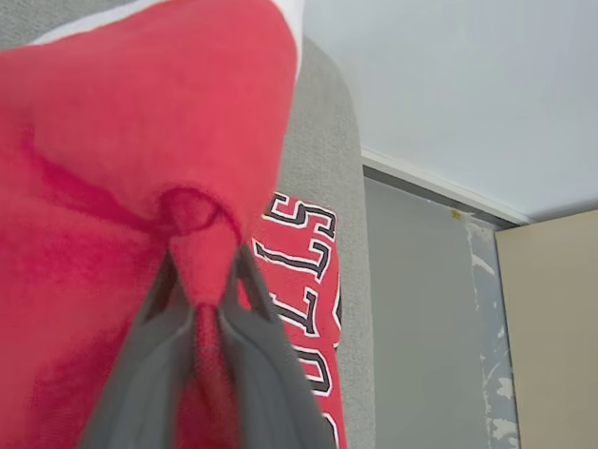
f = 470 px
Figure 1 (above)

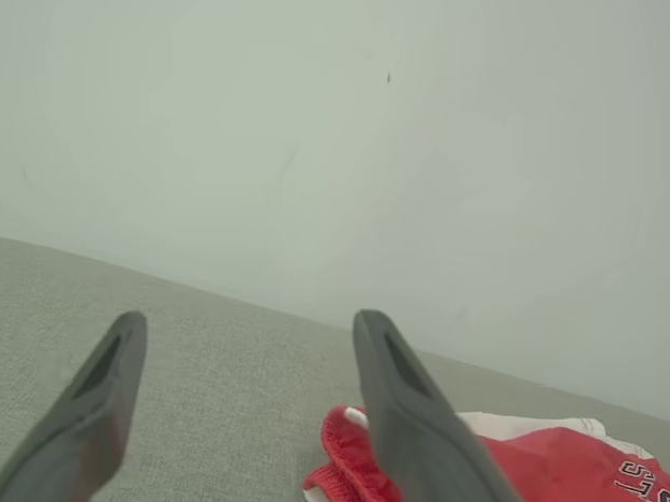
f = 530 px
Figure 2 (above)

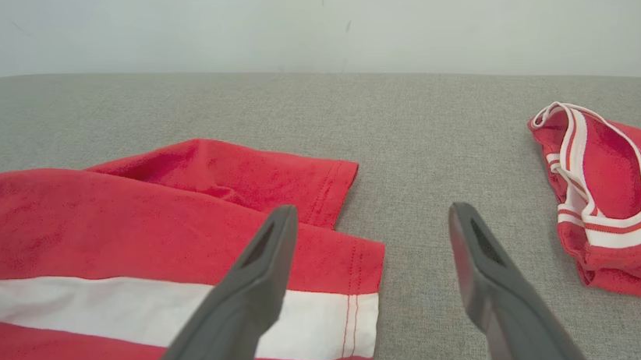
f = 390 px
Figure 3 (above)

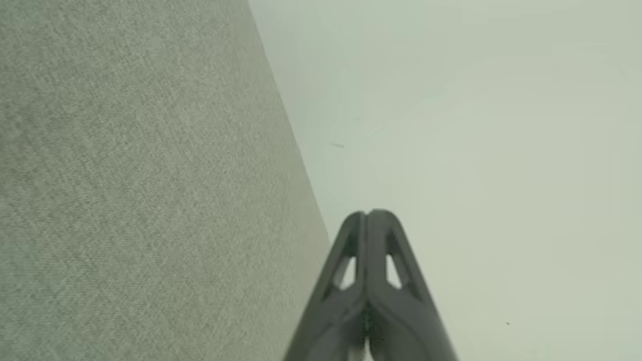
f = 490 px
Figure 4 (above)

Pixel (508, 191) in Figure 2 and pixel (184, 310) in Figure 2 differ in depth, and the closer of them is pixel (184, 310) in Figure 2.
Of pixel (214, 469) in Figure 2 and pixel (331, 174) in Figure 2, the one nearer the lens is pixel (214, 469) in Figure 2.
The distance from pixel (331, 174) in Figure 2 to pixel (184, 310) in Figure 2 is 29 cm.
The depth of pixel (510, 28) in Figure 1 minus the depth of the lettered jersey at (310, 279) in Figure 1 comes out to 28 cm.
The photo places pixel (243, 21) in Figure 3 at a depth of 63 cm.
